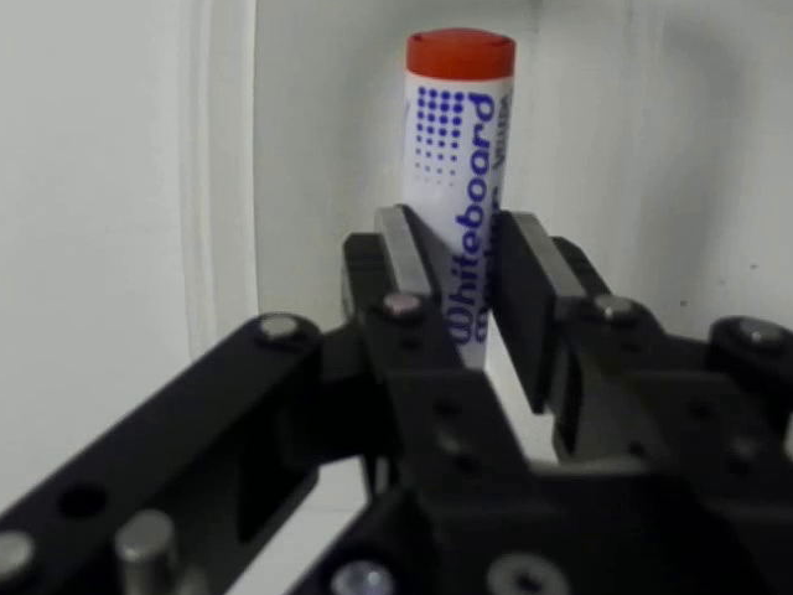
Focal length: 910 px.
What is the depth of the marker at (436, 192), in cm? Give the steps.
Real span ≈ 1.7 cm
Endpoints: (403, 190), (497, 198)
Apparent span = √((497 - 403)² + (198 - 190)²) = 94 px
Depth = focal length × real span / apparent span = 910 × 1.7 / 94 = 16.5 cm
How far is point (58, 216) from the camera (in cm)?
28.5
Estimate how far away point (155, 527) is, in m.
0.089
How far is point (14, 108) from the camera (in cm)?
27.1
